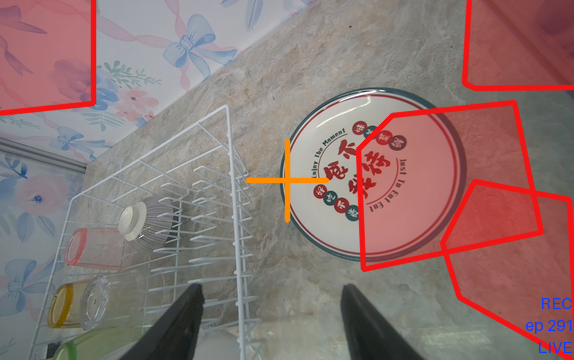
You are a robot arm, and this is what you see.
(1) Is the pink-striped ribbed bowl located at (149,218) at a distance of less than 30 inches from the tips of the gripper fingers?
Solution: Yes.
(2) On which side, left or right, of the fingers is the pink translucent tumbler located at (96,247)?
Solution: left
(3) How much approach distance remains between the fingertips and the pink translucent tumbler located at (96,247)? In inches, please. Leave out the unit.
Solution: 9.0
